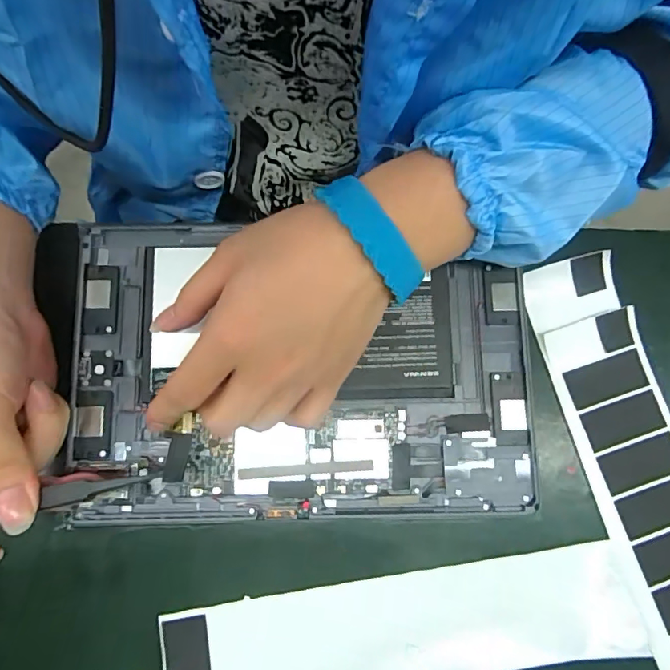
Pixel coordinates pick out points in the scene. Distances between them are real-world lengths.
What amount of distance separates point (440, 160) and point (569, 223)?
71 millimetres

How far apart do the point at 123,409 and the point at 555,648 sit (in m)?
0.279

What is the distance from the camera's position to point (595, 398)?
0.290 m

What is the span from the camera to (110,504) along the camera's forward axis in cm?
25.4

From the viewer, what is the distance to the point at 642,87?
217 millimetres

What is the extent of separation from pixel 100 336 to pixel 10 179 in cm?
10.1

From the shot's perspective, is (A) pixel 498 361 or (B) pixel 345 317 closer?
(B) pixel 345 317

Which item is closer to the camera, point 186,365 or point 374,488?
point 186,365

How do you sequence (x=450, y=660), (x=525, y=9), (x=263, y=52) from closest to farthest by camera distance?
(x=525, y=9)
(x=263, y=52)
(x=450, y=660)

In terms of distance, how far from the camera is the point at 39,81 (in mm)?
203

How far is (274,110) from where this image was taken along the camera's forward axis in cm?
27.8

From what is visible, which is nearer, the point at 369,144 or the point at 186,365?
the point at 186,365

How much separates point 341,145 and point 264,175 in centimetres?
5.6

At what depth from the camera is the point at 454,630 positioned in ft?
0.889

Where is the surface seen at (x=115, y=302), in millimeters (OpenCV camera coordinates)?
(-127, -19, 272)

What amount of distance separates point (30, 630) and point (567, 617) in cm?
30.5

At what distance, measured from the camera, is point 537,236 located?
222 mm

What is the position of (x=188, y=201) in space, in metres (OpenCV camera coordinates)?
(-0.109, -0.099, 0.350)

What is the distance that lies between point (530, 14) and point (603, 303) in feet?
0.591

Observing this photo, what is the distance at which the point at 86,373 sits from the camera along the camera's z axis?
0.869ft

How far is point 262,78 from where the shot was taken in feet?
0.843

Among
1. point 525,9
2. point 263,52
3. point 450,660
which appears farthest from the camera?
point 450,660

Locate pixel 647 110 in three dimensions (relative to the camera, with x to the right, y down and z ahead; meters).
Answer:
(0.146, -0.104, 0.220)
